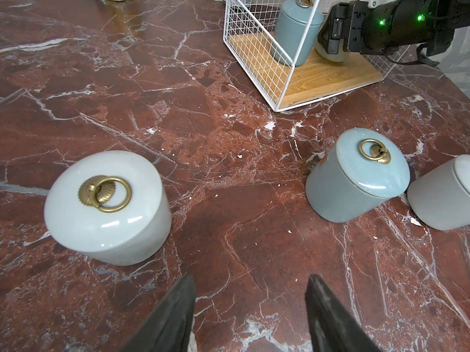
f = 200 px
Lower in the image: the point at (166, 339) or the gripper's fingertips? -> the point at (166, 339)
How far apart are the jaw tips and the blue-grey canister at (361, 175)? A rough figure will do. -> ~16 cm
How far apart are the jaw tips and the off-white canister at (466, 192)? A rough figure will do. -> ~29 cm
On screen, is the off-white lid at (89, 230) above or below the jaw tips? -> above
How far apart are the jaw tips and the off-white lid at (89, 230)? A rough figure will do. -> ~11 cm
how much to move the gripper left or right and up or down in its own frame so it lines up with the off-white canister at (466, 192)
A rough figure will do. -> right by 25 cm, down by 4 cm
